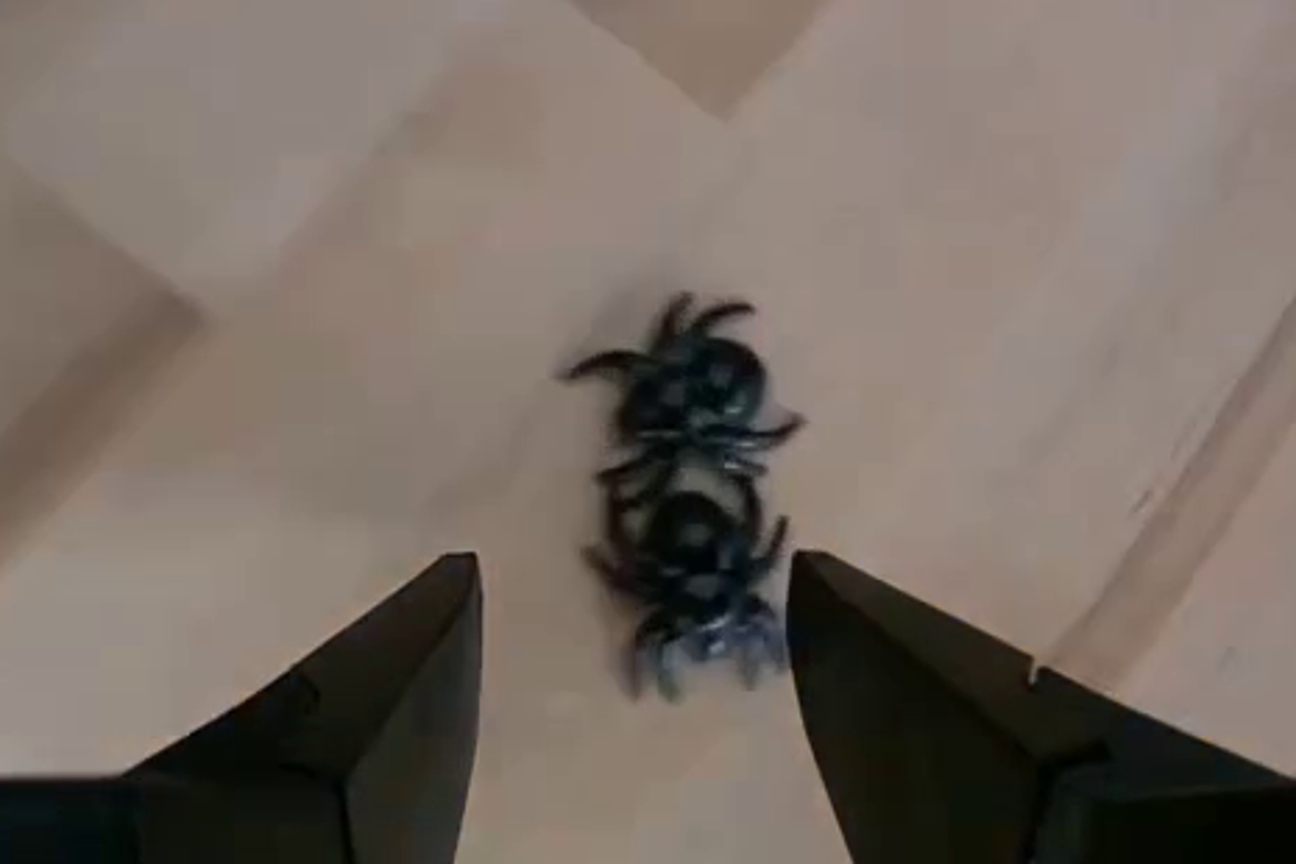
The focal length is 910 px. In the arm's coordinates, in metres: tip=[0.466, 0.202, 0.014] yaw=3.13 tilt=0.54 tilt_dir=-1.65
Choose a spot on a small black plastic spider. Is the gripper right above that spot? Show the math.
Small black plastic spider: at (692, 569)
Where the gripper would land: (634, 587)
Gap right in the image ≈ 0.008 m
Gap up in the image ≈ 0.002 m
Image right, in the arm's axes = (cos(yaw), sin(yaw)) = (cos(3.13), sin(3.13)) = (-1.000, 0.012)
Image up, in the arm's axes = (-sin(yaw), cos(yaw)) = (-0.012, -1.000)
Move = gap right · image right + gap up · image up = 0.008 · (-1.000, 0.012) + 0.002 · (-0.012, -1.000) = (-0.008, -0.002) m
New position = tip + move = (0.466, 0.202) + (-0.008, -0.002) = (0.458, 0.200) m
Distance to move = √((-0.008)² + (-0.002)²) = 0.008 m
Lined up (within 0.02 m)? 0.008 < 0.02, so yes
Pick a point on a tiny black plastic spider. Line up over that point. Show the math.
Tiny black plastic spider: at (698, 380)
Where the gripper would land: (634, 587)
Gap right in the image ≈ 0.010 m
Gap up in the image ≈ 0.029 m
Image right, in the arm's axes = (cos(yaw), sin(yaw)) = (cos(3.13), sin(3.13)) = (-1.000, 0.012)
Image up, in the arm's axes = (-sin(yaw), cos(yaw)) = (-0.012, -1.000)
Move = gap right · image right + gap up · image up = 0.010 · (-1.000, 0.012) + 0.029 · (-0.012, -1.000) = (-0.010, -0.029) m
New position = tip + move = (0.466, 0.202) + (-0.010, -0.029) = (0.456, 0.173) m
Distance to move = √((-0.010)² + (-0.029)²) = 0.031 m
Already lined up (within 0.02 m)? 0.031 ≥ 0.02, so no
